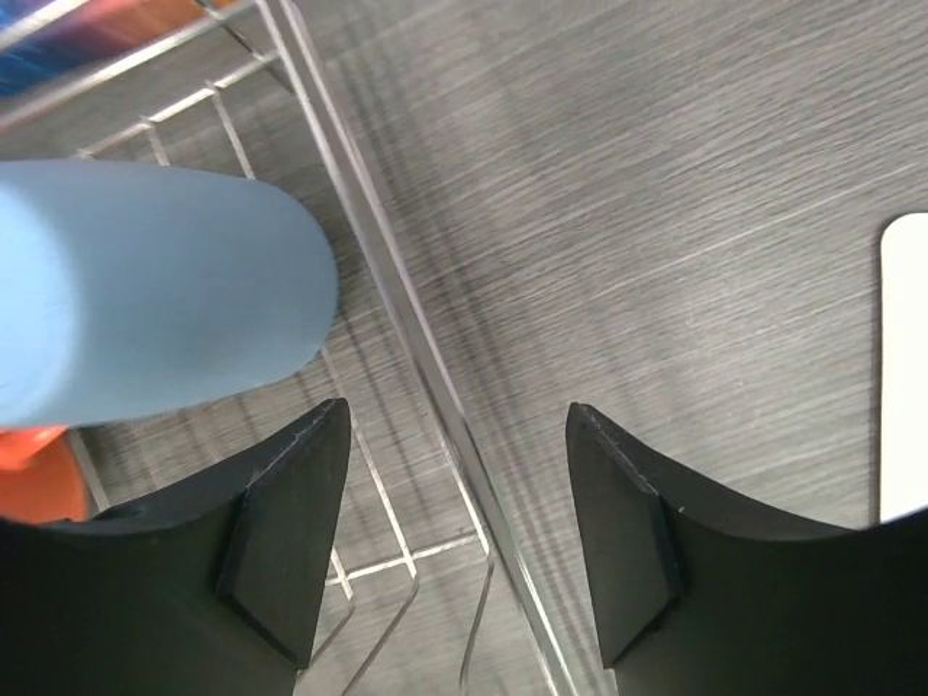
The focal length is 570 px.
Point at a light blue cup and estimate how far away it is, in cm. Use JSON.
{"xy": [163, 289], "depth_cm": 12.8}
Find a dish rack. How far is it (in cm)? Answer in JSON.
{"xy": [234, 94], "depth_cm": 23.2}
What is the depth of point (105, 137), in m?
0.24
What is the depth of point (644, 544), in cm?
8.4
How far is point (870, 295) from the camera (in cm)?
21.1
